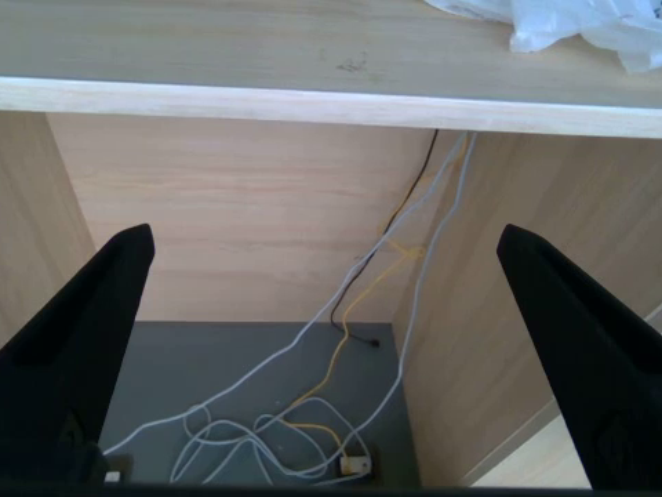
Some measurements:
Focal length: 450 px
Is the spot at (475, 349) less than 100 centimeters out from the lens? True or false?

True

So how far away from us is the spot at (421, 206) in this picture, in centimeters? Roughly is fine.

97 centimeters

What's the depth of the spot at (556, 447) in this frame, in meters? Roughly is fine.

0.69 meters

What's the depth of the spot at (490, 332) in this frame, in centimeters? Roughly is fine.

77 centimeters

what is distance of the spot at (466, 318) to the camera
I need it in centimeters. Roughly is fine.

85 centimeters

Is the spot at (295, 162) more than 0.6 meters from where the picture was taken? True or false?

True

